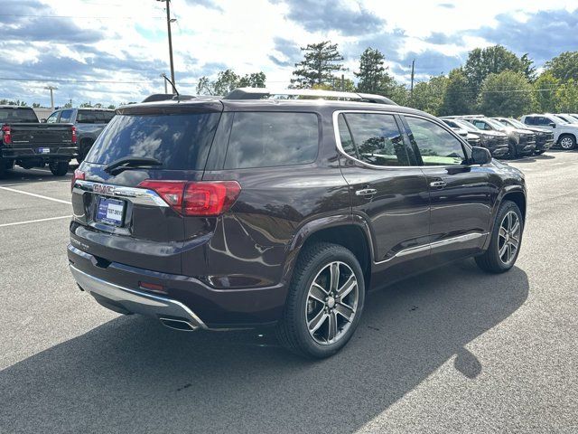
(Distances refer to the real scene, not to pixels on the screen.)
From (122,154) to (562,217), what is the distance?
25.0ft

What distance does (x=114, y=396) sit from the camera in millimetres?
3051

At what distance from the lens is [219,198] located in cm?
292

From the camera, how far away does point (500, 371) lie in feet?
10.8

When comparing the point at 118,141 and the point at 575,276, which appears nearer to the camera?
the point at 118,141

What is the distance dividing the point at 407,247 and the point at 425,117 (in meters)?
1.28

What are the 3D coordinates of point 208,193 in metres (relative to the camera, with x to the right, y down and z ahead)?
(-0.46, -0.13, 2.91)

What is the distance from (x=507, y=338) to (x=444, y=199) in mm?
1274

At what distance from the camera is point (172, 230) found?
2951 mm

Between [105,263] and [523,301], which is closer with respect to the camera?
[105,263]

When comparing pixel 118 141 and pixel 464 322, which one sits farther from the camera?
pixel 464 322

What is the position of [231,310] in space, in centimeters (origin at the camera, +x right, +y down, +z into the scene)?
(-34, 55, 303)

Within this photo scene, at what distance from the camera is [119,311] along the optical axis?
3359mm

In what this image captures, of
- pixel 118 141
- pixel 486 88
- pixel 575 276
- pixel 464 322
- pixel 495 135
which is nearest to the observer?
pixel 118 141

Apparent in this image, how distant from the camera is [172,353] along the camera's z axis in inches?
143

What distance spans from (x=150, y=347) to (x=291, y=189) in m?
1.60

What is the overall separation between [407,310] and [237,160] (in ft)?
7.23

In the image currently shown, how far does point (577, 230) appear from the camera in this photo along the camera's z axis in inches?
295

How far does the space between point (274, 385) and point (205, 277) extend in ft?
2.74

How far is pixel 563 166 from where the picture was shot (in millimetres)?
17984

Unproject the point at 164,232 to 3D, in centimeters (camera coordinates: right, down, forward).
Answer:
(-72, 9, 297)

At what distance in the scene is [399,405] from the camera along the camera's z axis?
2.92 meters

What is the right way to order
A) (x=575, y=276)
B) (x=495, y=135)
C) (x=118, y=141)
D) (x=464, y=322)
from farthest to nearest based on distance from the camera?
(x=495, y=135) > (x=575, y=276) > (x=464, y=322) > (x=118, y=141)
